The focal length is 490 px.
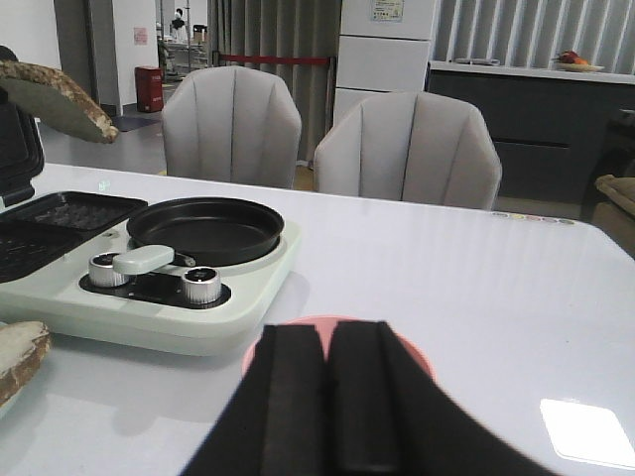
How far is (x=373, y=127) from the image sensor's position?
4.374 feet

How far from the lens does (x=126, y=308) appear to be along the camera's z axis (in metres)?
0.39

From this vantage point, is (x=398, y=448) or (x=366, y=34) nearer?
(x=398, y=448)

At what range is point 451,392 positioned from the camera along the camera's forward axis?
411 millimetres

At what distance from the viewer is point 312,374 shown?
3.62 inches

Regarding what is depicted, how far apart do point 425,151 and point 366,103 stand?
0.21 metres

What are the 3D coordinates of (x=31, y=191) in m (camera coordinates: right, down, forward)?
(-0.357, -0.044, 0.620)

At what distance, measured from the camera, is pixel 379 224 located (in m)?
0.78

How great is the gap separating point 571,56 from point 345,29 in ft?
4.73

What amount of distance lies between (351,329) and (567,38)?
13.242 ft

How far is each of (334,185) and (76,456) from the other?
1033 millimetres

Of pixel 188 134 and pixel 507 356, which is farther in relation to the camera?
pixel 188 134

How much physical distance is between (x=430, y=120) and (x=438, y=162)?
0.382 feet

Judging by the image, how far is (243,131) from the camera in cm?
179.9

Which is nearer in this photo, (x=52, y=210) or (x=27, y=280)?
(x=27, y=280)

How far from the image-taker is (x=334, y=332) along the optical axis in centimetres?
11.0

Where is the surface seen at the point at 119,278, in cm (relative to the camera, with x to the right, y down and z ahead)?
(-16.7, 4.4, 41.9)

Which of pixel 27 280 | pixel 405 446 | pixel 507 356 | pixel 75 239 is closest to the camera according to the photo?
pixel 405 446

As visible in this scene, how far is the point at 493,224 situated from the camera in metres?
0.82

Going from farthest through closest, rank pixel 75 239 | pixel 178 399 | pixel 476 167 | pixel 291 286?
pixel 476 167
pixel 291 286
pixel 75 239
pixel 178 399

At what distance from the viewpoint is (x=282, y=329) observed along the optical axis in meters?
0.11

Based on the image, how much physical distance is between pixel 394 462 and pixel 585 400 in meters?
0.42

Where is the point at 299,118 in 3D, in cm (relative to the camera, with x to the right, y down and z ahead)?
(-5.6, -38.0, 171.8)
